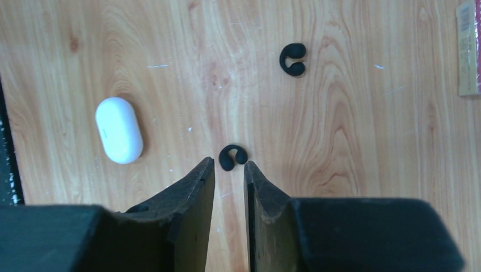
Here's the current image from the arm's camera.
(1) how wide would u say the closed white case is
Solution: 39 mm
(2) Tell me the actual length of the closed white case.
Solution: 66 mm
(3) What distance separates the closed white case from the camera?
Solution: 232 mm
